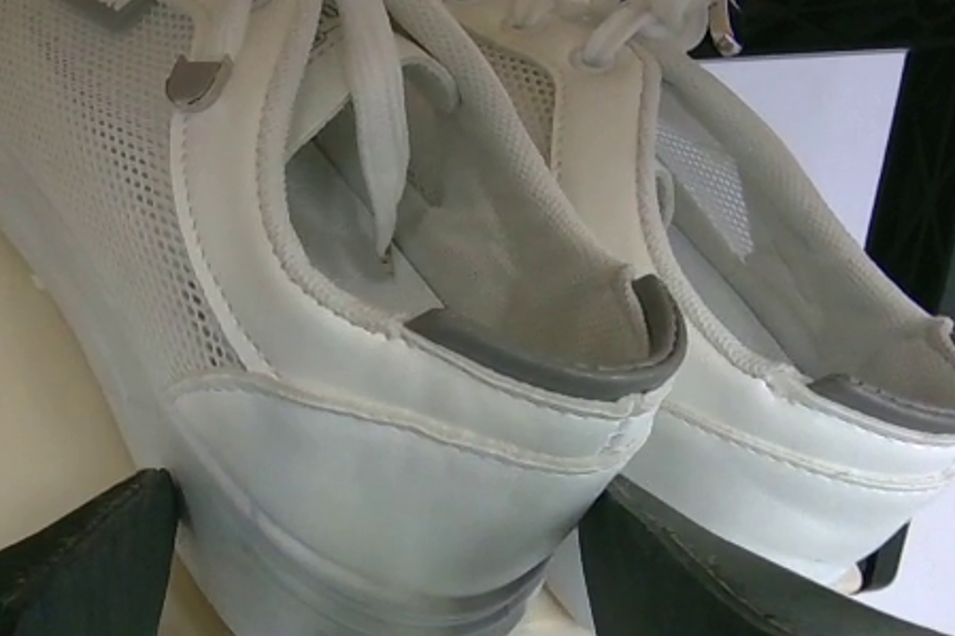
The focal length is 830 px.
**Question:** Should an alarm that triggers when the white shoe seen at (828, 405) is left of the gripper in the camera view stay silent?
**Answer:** yes

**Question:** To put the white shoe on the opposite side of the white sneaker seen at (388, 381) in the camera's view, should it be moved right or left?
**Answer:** left

